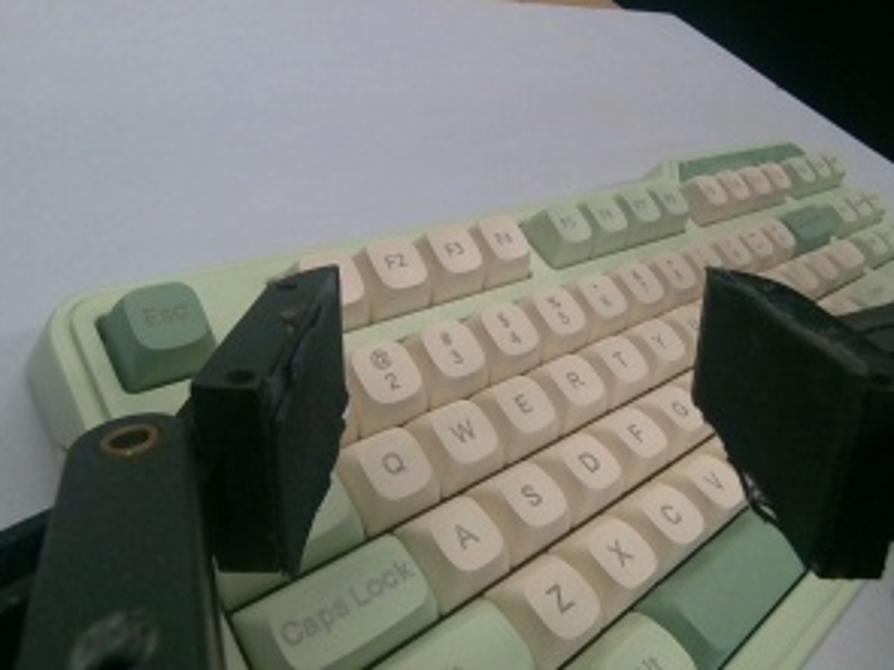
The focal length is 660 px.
Measure the width of the green Esc key from the image. [centimeters] A rough figure will do.
It measures about 2 cm.

